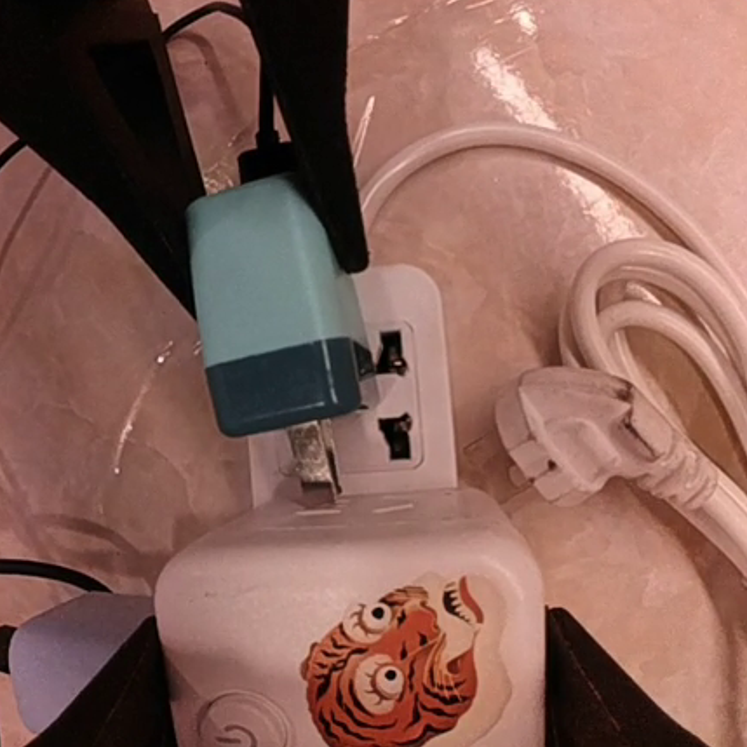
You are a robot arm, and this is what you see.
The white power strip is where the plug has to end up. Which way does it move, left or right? Right
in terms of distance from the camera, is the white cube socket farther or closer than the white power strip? Closer
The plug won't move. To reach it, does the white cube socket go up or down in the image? Up
